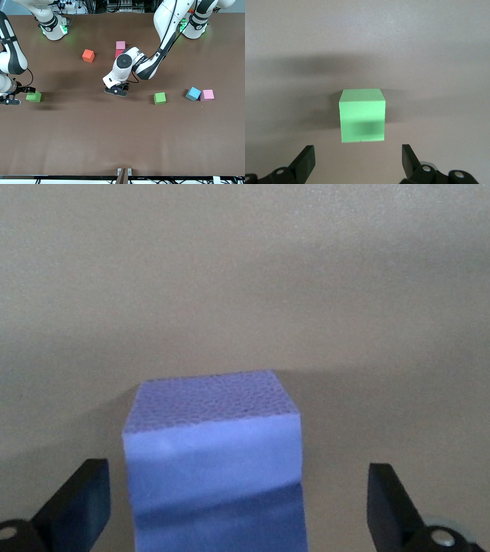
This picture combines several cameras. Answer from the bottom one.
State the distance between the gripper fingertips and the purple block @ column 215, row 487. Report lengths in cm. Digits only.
2.5
